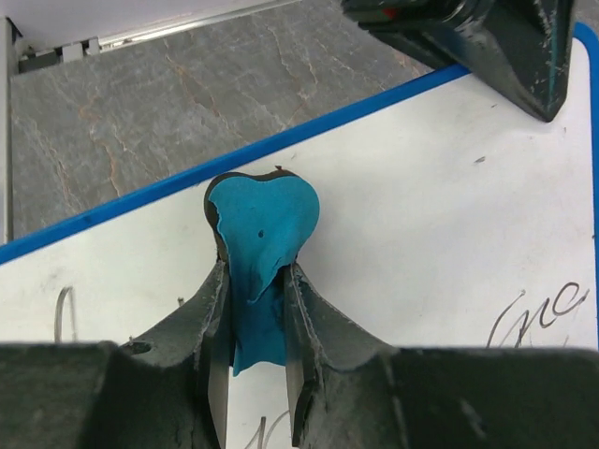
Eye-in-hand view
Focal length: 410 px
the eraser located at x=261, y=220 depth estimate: 0.132 m.
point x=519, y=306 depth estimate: 0.202 m.
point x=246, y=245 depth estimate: 0.131 m.
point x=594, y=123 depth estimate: 0.189 m.
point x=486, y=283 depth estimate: 0.191 m.
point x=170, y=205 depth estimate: 0.139 m.
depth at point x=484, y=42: 0.142 m.
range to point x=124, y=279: 0.141 m.
